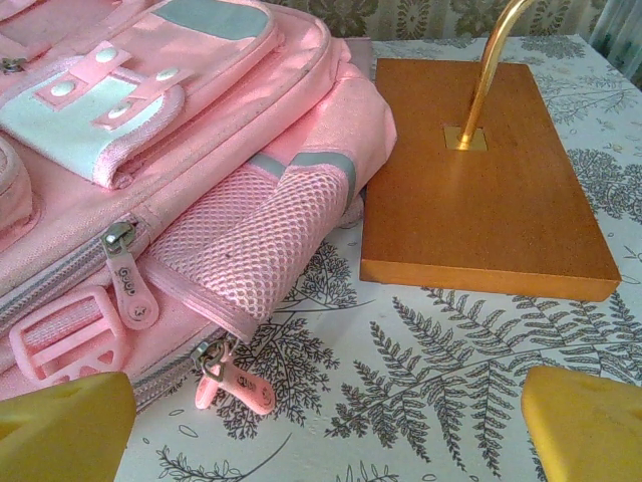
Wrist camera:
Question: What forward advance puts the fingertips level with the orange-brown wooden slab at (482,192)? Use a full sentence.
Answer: The along-axis distance from the fingertips to the orange-brown wooden slab at (482,192) works out to 14.0 centimetres.

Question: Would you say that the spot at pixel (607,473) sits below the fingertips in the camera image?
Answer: Yes.

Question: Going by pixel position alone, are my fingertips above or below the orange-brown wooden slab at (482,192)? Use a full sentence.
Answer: In the image, the fingertips are below the orange-brown wooden slab at (482,192).

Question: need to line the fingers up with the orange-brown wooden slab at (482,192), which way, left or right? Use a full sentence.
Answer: To reach the orange-brown wooden slab at (482,192), the hand has to go right.

